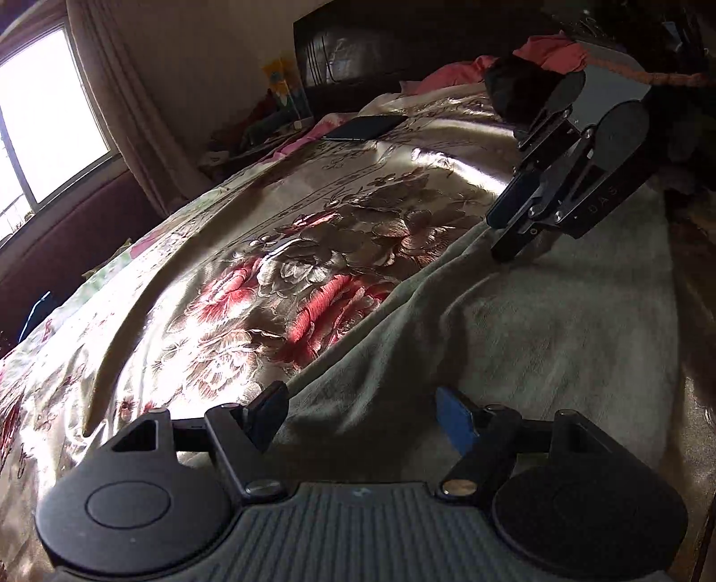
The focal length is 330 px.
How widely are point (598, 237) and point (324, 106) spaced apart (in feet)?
4.737

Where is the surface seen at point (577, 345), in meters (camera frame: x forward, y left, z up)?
(0.142, -0.110, -0.018)

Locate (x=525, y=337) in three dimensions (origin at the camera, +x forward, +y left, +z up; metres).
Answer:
(0.159, -0.087, -0.014)

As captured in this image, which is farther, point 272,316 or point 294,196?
point 294,196

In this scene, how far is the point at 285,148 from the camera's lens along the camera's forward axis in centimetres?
101.8

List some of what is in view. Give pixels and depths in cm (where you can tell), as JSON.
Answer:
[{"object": "shiny floral bedspread", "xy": [278, 268], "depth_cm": 31.9}, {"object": "grey-green pants", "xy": [537, 323], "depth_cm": 16.3}, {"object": "dark phone", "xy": [365, 127], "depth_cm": 82.0}, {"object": "window", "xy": [45, 117]}, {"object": "headboard", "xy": [402, 45], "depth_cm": 90.5}]

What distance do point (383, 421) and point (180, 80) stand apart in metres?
2.199

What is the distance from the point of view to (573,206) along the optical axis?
0.144 meters

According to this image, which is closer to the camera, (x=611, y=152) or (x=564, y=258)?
(x=611, y=152)

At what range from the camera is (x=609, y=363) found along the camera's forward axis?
127mm

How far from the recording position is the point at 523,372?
146 mm

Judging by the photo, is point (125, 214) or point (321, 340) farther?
point (125, 214)

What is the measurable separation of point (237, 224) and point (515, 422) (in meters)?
0.504

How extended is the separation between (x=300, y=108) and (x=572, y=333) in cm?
171.2

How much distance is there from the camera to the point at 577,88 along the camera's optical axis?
5.96 inches

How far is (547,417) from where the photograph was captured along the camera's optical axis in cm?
12.3

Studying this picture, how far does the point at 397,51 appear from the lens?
3.066 feet

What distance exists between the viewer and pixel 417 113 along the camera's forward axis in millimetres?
769
